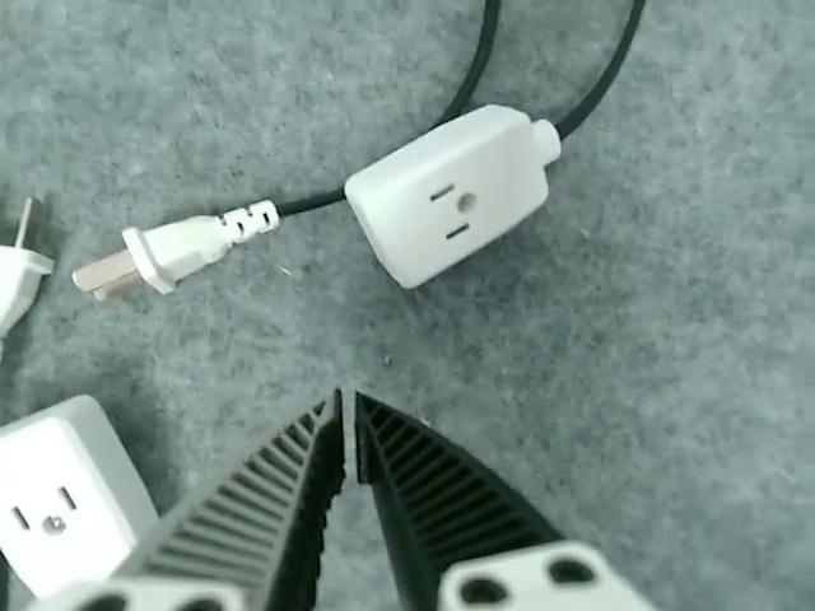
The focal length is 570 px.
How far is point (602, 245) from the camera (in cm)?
17.3
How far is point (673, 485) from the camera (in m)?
0.173
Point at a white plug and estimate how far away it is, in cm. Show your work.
Location: (453, 190)
Edges: (368, 240), (557, 133)
Apparent size = √((557 − 368)² + (240 − 133)²) = 217 px
Real size ≈ 5.8 cm
Distance from the camera = focal length × real size ÷ apparent size = 570 × 5.8 ÷ 217 = 15.2 cm
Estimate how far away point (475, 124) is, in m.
0.149
